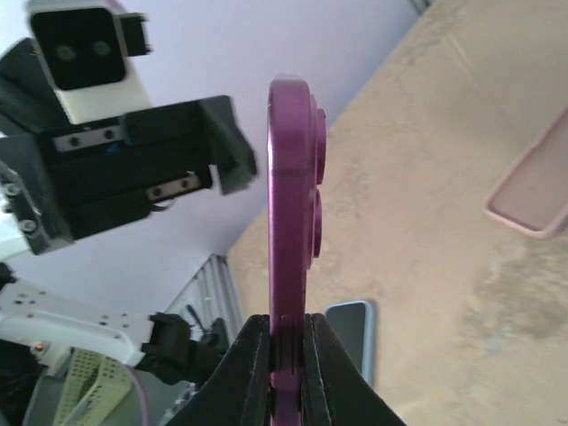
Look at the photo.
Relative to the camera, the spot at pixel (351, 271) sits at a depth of 49.3 cm.
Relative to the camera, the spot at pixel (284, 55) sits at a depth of 70.7 cm.
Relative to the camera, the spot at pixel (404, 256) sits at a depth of 43.8 cm.
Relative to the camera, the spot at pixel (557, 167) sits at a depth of 35.0 cm.
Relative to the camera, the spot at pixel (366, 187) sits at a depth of 55.9 cm.
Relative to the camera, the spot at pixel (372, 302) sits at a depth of 43.8 cm.
